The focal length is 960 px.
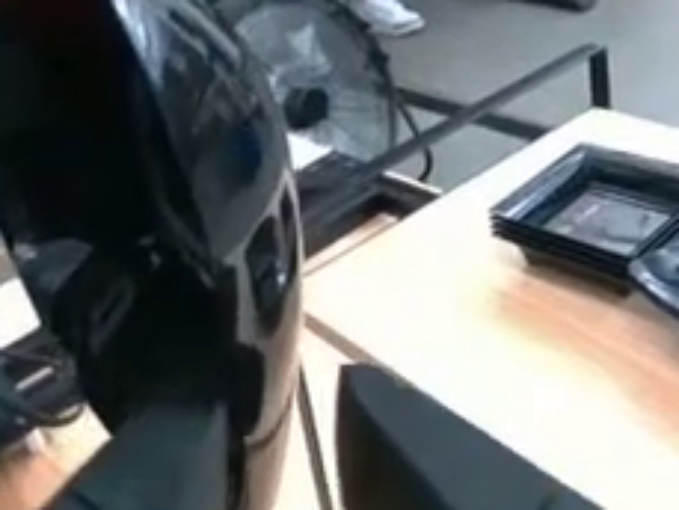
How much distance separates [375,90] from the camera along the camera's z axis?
224.8 cm

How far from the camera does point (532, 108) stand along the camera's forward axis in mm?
2674

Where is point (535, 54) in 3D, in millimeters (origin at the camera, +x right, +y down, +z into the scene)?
(552, -583, 2889)

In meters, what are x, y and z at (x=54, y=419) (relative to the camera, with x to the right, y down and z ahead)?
(-0.183, 0.105, 0.597)

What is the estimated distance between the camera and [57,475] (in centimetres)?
56.1

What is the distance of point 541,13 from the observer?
10.237ft

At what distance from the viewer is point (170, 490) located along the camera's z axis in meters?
0.073

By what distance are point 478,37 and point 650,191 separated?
108.71 inches

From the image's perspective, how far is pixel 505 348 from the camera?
1.186 ft

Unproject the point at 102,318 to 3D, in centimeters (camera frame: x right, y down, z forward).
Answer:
(-3.2, 0.9, 12.7)

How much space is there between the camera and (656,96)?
2.586 m

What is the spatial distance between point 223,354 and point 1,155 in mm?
55

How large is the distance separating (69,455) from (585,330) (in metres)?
0.344

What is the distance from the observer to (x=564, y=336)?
0.361m

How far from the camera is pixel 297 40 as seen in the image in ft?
7.038
